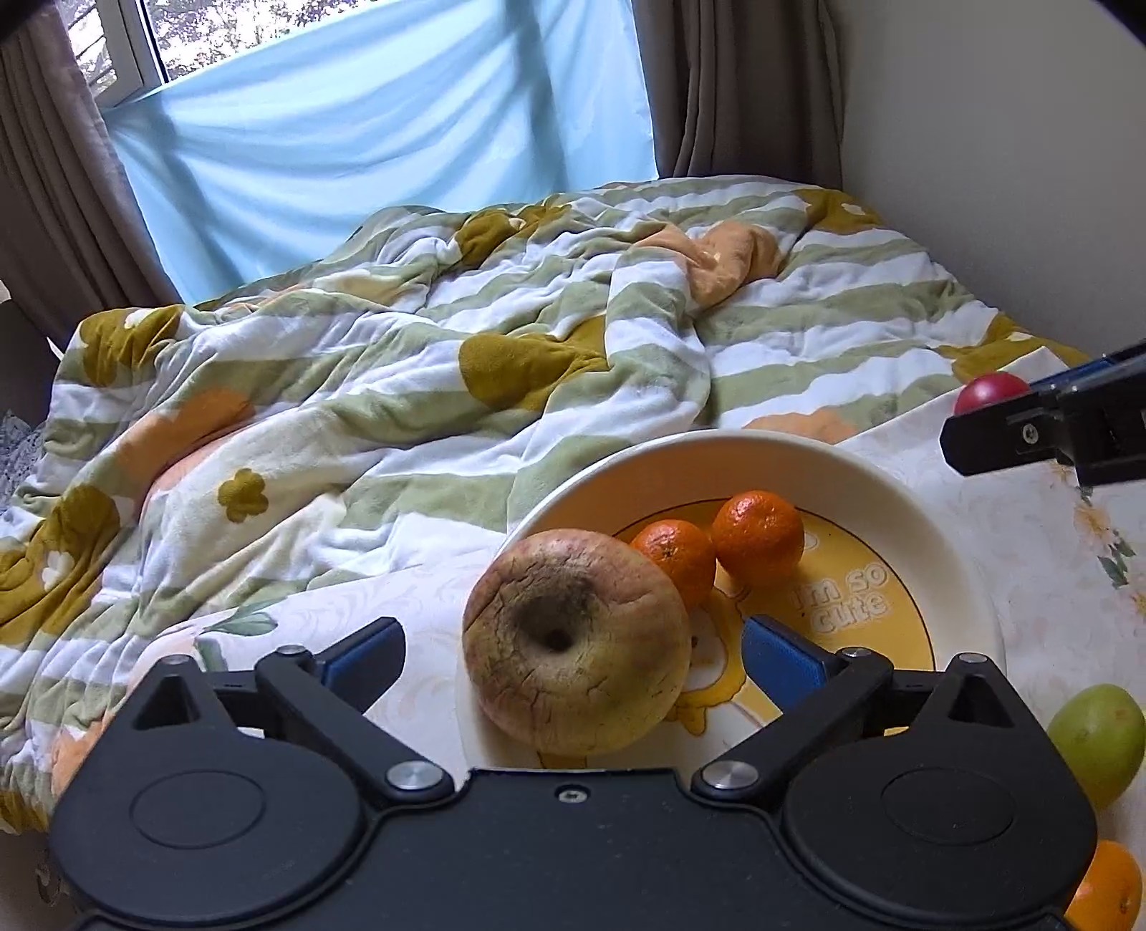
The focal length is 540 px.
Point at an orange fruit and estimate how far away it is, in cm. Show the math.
Location: (678, 548)
Edge pixels: (653, 522), (711, 588)
Span in the image = √((711 − 653)² + (588 − 522)²) = 88 px
Actual span ≈ 3.3 cm
Depth = focal length × actual span / span in the image = 540 × 3.3 / 88 = 20.2 cm
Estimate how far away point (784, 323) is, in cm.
63.2
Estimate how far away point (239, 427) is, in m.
0.635
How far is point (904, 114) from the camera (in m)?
0.687
